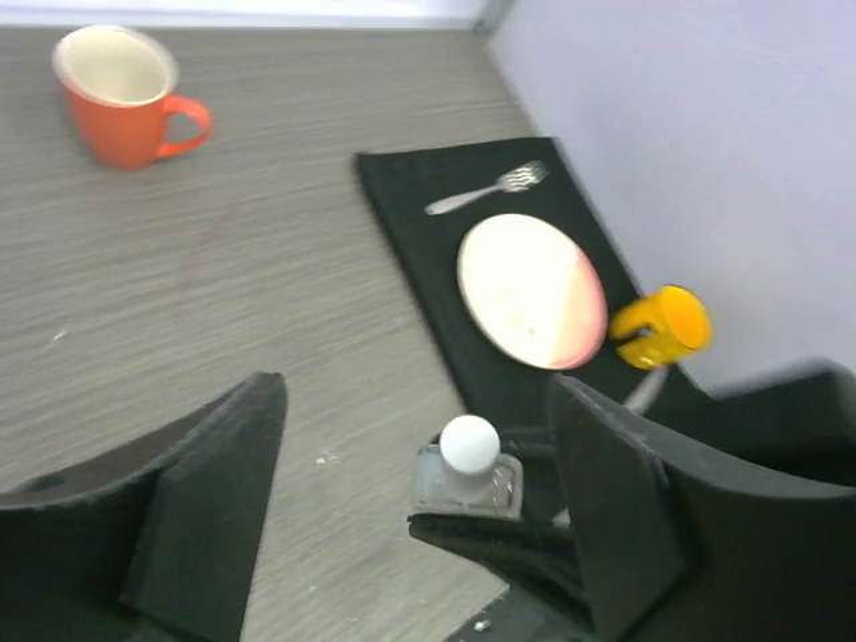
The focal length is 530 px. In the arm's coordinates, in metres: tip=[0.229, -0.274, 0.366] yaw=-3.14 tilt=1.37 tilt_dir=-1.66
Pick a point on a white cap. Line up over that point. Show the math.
White cap: at (468, 443)
Going straight down, the gripper lands at: (244, 521)
Error right in the picture ≈ 0.020 m
Error up in the picture ≈ -0.012 m (as if seen from straight overhead; perspective puts the point's pixel above the landing spot)
Picture right, in the arm's axes = (cos(yaw), sin(yaw)) = (cos(-3.14), sin(-3.14)) = (-1.000, -0.002)
Picture up, in the arm's axes = (-sin(yaw), cos(yaw)) = (0.002, -1.000)
Move = error right × picture right + error up × picture up = 0.020 × (-1.000, -0.002) + (-0.012) × (0.002, -1.000) = (-0.020, 0.012) m
New position = tip + move = (0.229, -0.274) + (-0.020, 0.012) = (0.209, -0.262) m
Distance to move = √((-0.020)² + 0.012²) = 0.023 m
Lined up already (within 0.02 m)? 0.023 ≥ 0.02, so no
